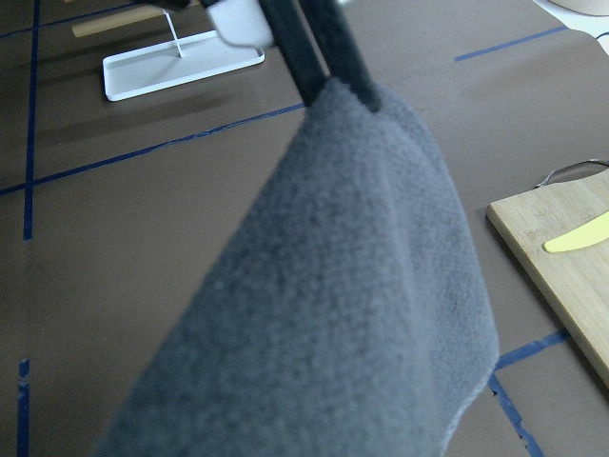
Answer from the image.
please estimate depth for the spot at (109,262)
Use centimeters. Around 47.8 cm.
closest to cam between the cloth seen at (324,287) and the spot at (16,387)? The cloth seen at (324,287).
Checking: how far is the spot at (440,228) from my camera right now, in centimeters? Around 13.8 cm.
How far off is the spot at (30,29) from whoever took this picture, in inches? Around 31.1 in.
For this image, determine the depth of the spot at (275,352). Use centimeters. Around 9.4 cm.
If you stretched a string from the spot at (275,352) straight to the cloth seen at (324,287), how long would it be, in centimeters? Around 1.8 cm.
